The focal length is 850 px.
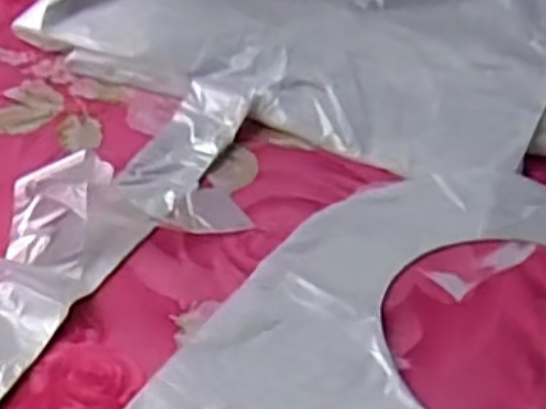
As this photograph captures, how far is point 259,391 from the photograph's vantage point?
1.474 feet

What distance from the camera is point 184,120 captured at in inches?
25.30

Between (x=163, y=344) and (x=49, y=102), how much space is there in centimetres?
26.7

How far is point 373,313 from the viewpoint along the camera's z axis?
19.75 inches

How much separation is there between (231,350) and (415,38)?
378mm

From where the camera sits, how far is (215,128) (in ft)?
2.09

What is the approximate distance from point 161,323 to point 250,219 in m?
0.11

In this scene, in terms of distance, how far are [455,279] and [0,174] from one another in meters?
0.31

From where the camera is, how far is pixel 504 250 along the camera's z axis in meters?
0.57

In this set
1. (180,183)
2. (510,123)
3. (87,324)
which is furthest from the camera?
(510,123)

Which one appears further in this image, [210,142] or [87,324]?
[210,142]

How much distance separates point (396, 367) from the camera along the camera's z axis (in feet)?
1.56

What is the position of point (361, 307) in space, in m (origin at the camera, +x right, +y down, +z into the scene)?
(0.052, 0.062, 0.504)

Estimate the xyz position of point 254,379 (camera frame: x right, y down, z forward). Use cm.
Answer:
(-1.0, 9.5, 45.5)

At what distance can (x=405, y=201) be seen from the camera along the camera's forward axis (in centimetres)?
59.5

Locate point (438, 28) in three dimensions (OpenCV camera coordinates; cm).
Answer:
(14.6, -15.5, 77.2)

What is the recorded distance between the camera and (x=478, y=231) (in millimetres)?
585

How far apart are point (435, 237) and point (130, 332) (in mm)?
216

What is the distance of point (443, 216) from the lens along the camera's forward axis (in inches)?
23.15

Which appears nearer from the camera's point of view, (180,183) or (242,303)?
(242,303)

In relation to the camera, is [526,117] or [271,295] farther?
[526,117]

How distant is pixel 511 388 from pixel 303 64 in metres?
0.32

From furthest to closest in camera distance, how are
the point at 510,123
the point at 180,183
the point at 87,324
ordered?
1. the point at 510,123
2. the point at 180,183
3. the point at 87,324
